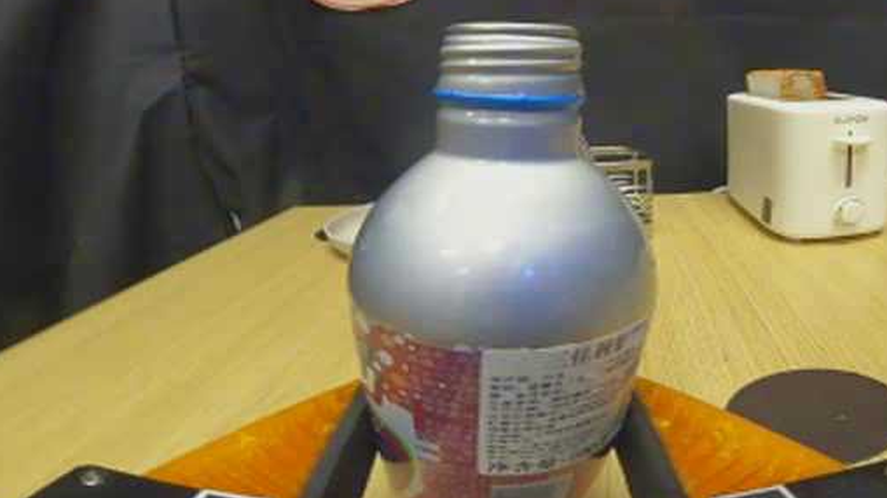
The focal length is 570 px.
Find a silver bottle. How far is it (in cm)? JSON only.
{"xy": [500, 268], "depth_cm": 9.8}
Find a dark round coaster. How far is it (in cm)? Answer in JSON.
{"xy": [833, 408], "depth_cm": 23.4}
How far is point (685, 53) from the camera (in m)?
0.765
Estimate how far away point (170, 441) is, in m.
0.264
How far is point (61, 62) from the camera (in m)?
0.722
